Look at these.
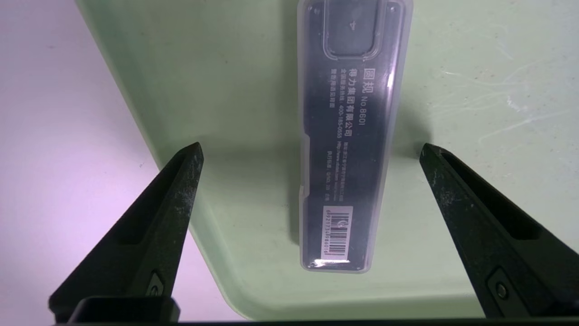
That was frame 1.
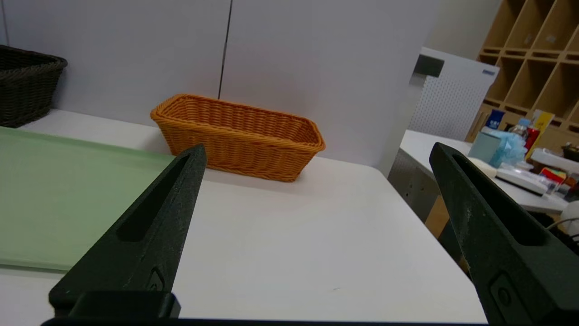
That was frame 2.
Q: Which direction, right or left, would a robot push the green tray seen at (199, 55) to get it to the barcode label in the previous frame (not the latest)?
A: right
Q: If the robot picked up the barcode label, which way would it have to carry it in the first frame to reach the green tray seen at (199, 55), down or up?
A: up
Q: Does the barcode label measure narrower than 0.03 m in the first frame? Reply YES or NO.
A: YES
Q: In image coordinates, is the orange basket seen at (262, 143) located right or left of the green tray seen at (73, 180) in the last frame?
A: right
